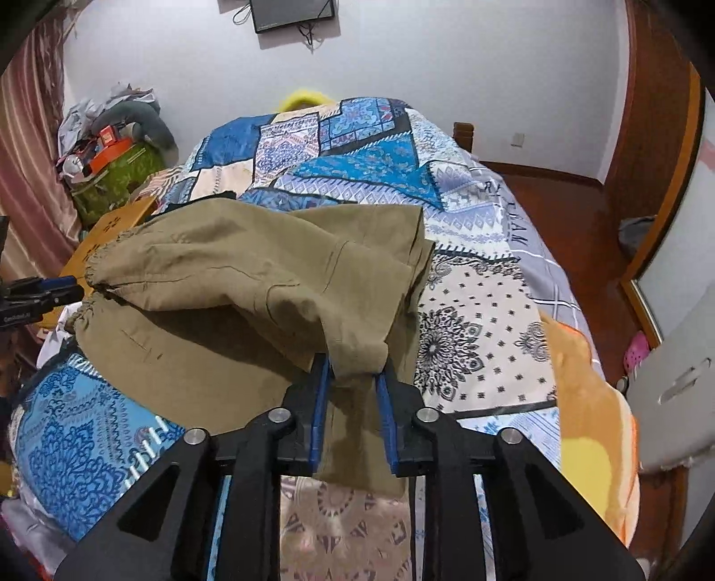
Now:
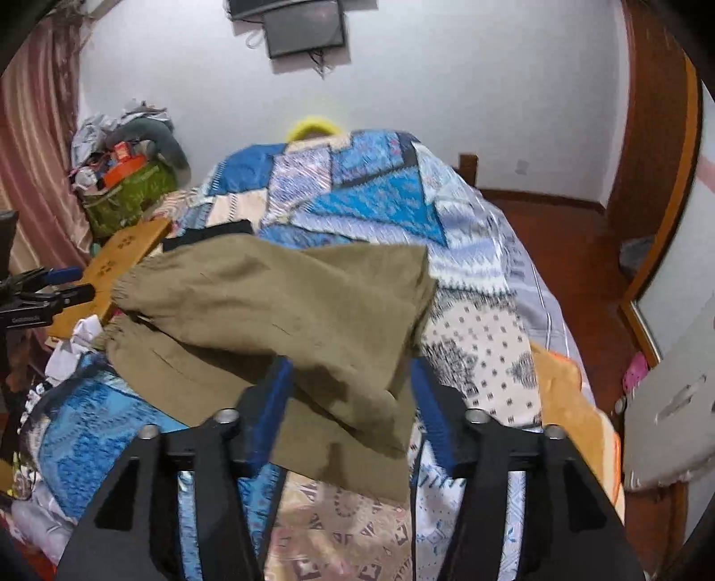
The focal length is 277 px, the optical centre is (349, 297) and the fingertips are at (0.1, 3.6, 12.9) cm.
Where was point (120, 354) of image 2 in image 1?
[88, 334]
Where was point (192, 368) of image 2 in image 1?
[157, 342]
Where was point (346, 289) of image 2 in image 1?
[333, 250]
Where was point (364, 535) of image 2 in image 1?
[355, 536]
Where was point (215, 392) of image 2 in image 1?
[180, 366]
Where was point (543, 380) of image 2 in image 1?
[554, 353]
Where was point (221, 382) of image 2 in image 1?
[187, 355]
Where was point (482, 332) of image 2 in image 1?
[486, 299]
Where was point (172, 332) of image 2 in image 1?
[136, 301]
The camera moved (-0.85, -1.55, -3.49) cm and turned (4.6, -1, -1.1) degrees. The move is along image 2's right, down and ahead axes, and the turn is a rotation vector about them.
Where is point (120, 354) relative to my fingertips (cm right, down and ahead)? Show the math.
Same point in image 1: (88, 334)
Lens distortion: too large to triangulate
Depth by eye ≈ 20.2 cm
Right of the camera ≈ -23.0 cm
Down from the camera ≈ 5.8 cm
Offset = (right, down, depth) − fingertips = (-23.0, 5.8, 20.2) − (0.1, 3.6, 12.9) = (-23.1, 2.2, 7.3) cm
Between the fingers? no
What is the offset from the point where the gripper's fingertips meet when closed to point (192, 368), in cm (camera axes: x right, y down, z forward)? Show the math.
Same point in image 1: (157, 342)
Lens distortion: too large to triangulate
Depth by eye ≈ 20.6 cm
Right of the camera ≈ -13.6 cm
Down from the camera ≈ 6.2 cm
Offset = (right, down, depth) − fingertips = (-13.6, 6.2, 20.6) − (0.1, 3.6, 12.9) = (-13.7, 2.6, 7.7) cm
Between the fingers? no
